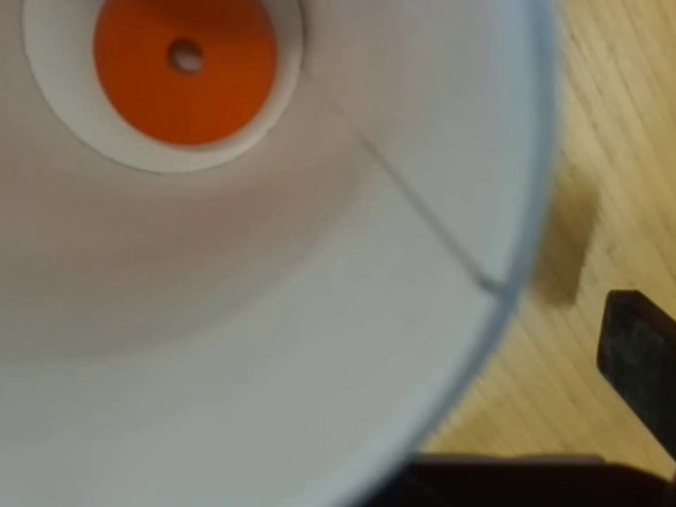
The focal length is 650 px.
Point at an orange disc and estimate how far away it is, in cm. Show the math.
Position in the image: (183, 30)
Opposite edges: (93, 51), (275, 51)
Size in pixels = 275 - 93 = 182 px
Actual size ≈ 3.8 cm
Distance = focal length · actual size / size in pixels = 650 · 3.8 / 182 = 13.6 cm
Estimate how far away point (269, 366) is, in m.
0.072
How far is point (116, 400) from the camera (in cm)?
7.9
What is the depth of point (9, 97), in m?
0.132
